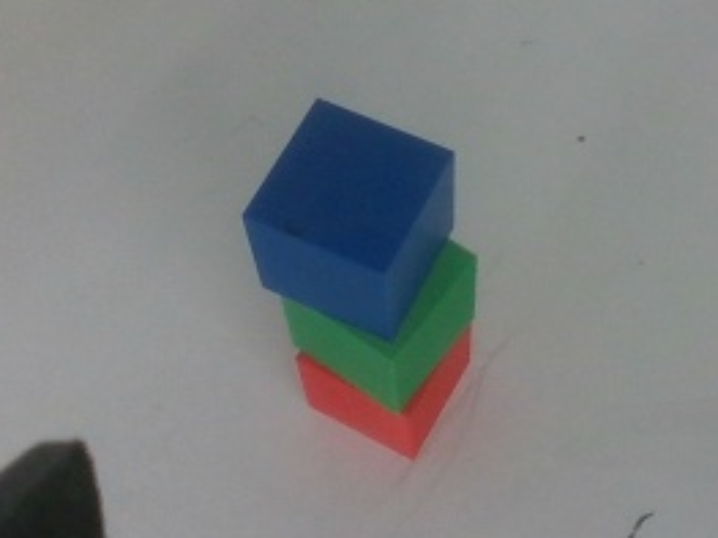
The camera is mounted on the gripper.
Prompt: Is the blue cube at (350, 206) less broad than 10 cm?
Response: Yes.

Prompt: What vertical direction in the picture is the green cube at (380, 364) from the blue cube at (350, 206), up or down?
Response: down

